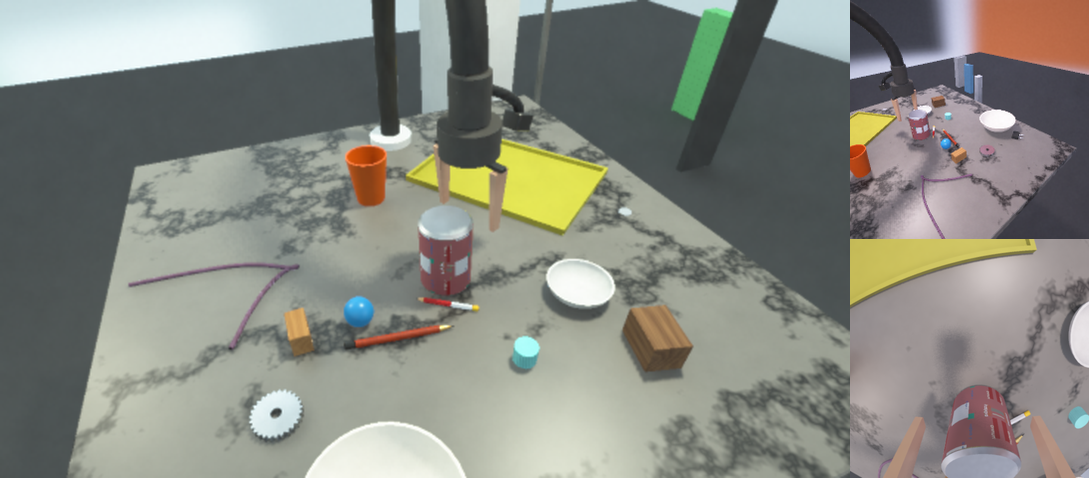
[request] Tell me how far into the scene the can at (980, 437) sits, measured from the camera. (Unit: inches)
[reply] 4.7 inches
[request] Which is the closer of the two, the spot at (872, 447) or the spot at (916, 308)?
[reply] the spot at (916, 308)
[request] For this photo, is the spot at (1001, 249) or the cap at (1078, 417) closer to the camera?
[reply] the spot at (1001, 249)
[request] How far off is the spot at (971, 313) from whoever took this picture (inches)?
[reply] 7.2 inches
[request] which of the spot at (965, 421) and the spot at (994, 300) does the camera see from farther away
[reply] the spot at (994, 300)
